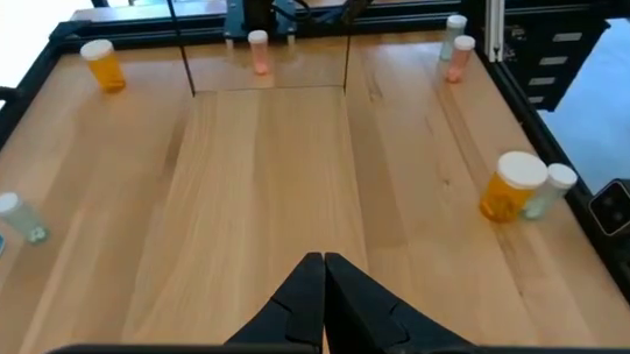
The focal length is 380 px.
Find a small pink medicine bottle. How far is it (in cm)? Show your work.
Position in the image: (464, 41)
Edge pixels: (454, 82), (466, 37)
Span in pixels = √((466 − 454)² + (82 − 37)²) = 47 px
Real span ≈ 6.3 cm
Depth = focal length × real span ÷ span in pixels = 380 × 6.3 ÷ 47 = 50.9 cm
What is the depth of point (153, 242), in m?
0.413
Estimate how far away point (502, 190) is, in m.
0.374
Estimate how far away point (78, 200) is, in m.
0.456
